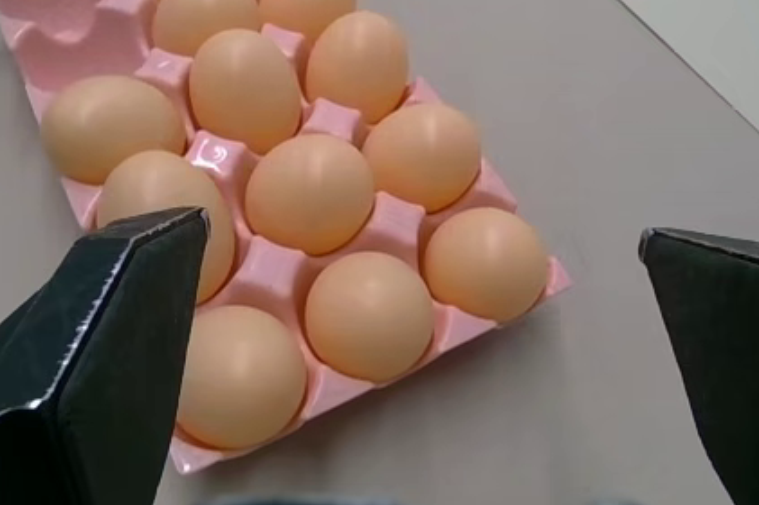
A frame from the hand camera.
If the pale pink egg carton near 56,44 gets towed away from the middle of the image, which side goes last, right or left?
right
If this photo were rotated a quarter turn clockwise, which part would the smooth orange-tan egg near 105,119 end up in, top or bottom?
top
